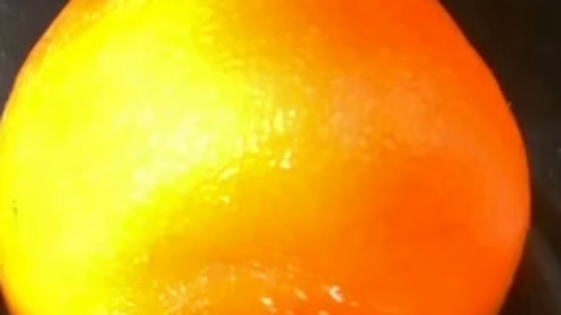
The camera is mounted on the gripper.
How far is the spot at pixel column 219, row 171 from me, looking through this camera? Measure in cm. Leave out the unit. 7.5
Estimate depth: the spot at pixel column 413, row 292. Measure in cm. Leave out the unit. 8.3
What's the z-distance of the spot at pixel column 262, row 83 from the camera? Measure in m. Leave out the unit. 0.076
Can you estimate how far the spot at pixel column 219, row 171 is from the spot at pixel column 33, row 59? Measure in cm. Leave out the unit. 3.2
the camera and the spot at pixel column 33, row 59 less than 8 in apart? Yes
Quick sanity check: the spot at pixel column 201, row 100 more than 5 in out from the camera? No
